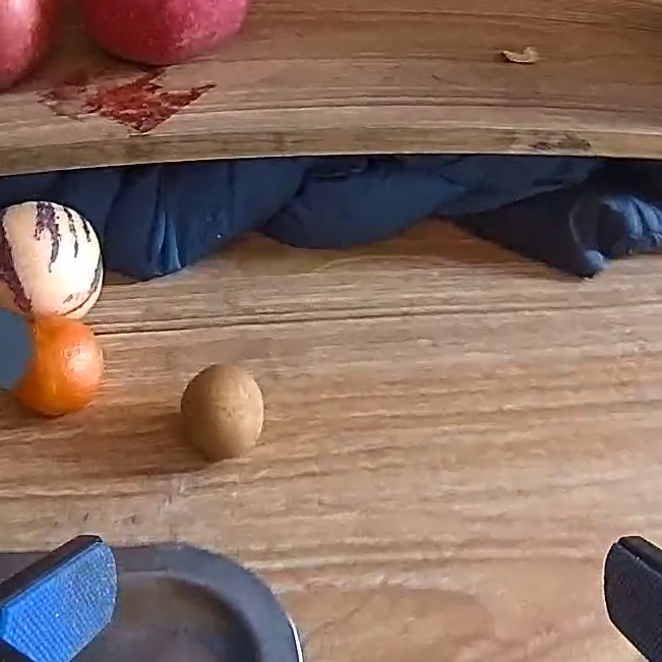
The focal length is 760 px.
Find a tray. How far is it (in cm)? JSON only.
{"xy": [195, 657], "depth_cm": 19.1}
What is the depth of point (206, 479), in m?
0.23
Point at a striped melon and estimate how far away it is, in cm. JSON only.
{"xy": [37, 253], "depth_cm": 23.8}
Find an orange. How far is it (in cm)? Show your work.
Position in the image: (59, 381)
Opposite edges: (50, 415), (74, 319)
Span in pixels = √((74 − 50)² + (415 − 319)²) = 99 px
Actual span ≈ 3.2 cm
Distance from the camera = focal length × actual span ÷ span in pixels = 760 × 3.2 ÷ 99 = 24.6 cm
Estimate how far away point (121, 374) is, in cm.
26.0
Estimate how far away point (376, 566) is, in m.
0.22
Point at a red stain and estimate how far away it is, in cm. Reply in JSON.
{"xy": [138, 102], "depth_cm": 26.3}
